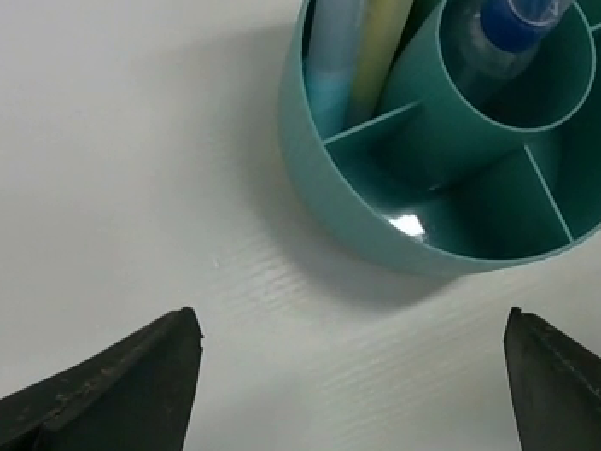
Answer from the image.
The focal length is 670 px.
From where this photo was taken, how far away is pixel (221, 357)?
Approximately 31.1 centimeters.
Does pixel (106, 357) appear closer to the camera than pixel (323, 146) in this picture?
Yes
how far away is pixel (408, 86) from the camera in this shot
Looks like 25.0 centimeters.
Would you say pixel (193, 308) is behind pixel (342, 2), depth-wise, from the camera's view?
Yes
